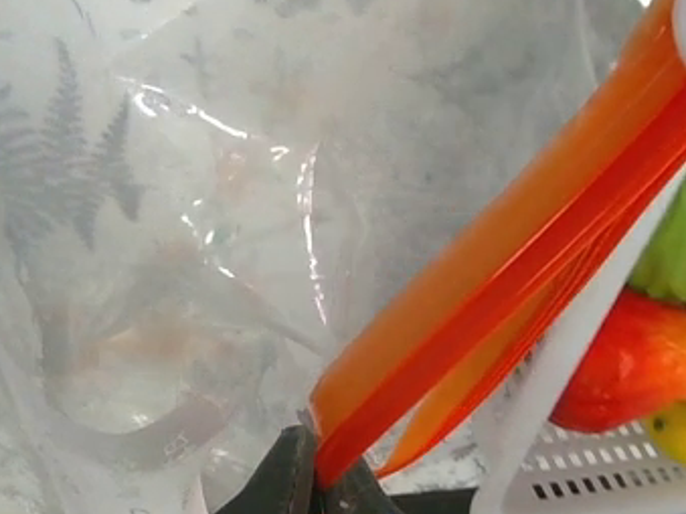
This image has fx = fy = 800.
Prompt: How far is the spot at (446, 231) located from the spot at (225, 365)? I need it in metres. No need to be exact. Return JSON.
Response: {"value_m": 0.12}

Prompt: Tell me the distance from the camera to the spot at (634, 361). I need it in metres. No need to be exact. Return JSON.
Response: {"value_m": 0.30}

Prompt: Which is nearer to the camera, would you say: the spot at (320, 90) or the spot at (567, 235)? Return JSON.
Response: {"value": "spot at (567, 235)"}

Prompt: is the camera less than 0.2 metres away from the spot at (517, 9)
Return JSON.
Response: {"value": false}

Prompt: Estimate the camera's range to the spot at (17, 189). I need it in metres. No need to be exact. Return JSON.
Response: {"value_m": 0.27}

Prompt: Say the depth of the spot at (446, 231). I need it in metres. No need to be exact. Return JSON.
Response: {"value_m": 0.37}

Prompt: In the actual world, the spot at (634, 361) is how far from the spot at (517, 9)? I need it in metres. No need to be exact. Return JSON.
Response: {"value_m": 0.14}

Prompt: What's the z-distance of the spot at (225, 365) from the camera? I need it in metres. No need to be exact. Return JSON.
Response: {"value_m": 0.36}

